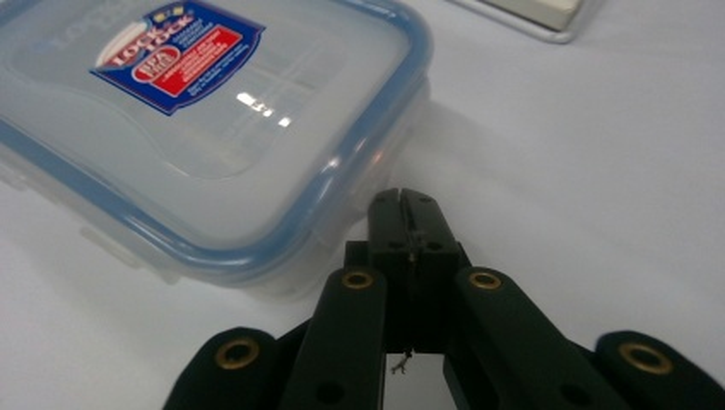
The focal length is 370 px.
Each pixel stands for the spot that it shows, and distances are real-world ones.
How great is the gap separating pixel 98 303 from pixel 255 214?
0.08 meters

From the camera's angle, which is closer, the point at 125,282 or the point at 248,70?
the point at 248,70

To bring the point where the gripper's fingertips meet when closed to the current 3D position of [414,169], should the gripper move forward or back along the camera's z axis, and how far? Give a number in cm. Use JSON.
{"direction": "forward", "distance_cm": 2.9}

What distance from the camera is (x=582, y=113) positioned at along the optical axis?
0.15 m

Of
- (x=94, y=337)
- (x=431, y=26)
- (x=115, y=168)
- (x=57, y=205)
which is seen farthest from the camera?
(x=431, y=26)

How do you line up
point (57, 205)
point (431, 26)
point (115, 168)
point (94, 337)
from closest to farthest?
point (115, 168) < point (94, 337) < point (57, 205) < point (431, 26)

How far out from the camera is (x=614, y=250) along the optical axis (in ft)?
0.41

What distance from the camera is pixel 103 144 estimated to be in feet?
0.28

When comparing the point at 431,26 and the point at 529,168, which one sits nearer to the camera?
the point at 529,168

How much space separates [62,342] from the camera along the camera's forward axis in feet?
0.38

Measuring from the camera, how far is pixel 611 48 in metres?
0.17

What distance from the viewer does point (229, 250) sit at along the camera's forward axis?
0.08 m

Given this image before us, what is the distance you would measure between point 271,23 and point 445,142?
7.7cm

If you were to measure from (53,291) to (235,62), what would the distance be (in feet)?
0.33

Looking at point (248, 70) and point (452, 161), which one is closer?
point (248, 70)

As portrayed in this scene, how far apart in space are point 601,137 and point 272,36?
0.13 metres

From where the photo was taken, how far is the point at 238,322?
0.383ft

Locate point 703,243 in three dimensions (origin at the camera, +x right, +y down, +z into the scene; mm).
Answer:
(115, 13, 124)

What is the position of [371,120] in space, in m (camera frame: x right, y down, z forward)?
(0.002, -0.020, 0.089)

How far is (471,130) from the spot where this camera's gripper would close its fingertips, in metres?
0.06

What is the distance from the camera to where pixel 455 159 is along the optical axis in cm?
14.3

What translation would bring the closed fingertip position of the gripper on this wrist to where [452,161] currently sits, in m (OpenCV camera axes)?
(0.026, -0.023, 0.030)

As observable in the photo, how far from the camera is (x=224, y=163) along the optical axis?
83mm

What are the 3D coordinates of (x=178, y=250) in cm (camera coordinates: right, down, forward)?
(-3.6, 0.9, 7.4)

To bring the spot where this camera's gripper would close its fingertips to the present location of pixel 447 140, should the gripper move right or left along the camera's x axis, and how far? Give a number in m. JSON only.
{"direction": "right", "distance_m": 0.025}

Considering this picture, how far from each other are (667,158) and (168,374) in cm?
18.9

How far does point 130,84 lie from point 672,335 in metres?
0.17
